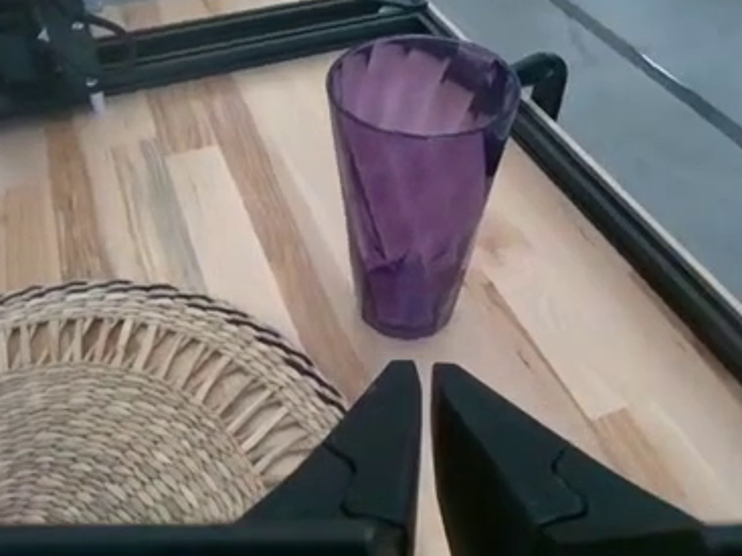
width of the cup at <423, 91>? 74 mm
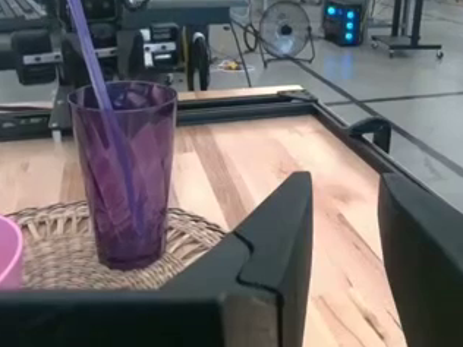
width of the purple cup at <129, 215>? 69 mm
